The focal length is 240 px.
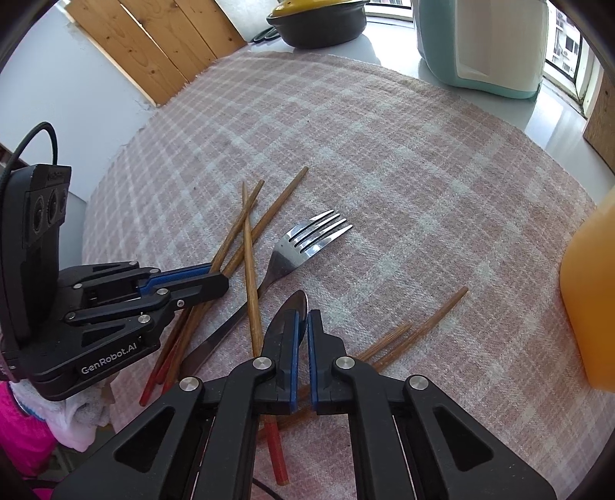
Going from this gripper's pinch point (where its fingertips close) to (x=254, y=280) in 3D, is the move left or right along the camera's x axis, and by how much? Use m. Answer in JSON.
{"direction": "left", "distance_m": 0.034}

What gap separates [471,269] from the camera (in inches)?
4.46

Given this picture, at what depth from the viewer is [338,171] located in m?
0.17

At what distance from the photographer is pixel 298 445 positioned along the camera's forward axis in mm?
110

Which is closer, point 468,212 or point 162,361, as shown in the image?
point 468,212

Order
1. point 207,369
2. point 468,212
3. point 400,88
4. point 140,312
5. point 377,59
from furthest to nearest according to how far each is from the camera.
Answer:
point 377,59 → point 400,88 → point 207,369 → point 468,212 → point 140,312

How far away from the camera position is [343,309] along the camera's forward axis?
13.3 cm

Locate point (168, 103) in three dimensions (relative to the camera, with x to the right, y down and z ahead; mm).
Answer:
(-306, -347, 390)

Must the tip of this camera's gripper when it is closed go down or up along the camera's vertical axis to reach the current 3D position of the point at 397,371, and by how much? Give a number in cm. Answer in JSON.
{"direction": "down", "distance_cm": 2.6}

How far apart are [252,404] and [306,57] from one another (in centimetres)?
39.1

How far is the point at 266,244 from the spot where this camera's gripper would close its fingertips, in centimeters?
6.3

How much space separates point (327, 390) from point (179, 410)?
48mm

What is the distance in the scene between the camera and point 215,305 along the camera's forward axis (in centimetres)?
16.3

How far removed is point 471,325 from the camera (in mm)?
104

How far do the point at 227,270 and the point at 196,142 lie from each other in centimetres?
19.6

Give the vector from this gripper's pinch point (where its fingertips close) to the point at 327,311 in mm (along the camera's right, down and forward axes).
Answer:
(13, -4, 7)

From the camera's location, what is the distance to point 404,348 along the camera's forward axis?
11.0 centimetres

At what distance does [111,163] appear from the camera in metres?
0.41

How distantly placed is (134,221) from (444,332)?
34.1 centimetres

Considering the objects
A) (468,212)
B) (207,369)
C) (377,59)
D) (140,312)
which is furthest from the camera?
(377,59)

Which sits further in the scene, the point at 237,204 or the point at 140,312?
the point at 237,204

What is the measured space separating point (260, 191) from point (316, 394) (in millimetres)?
157

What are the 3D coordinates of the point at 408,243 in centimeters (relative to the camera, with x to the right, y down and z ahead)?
(6.3, -0.7, 13.2)

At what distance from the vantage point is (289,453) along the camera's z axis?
11.0 centimetres

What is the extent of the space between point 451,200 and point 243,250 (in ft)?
0.49

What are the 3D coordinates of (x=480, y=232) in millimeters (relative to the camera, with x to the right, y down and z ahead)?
(111, -15, 117)
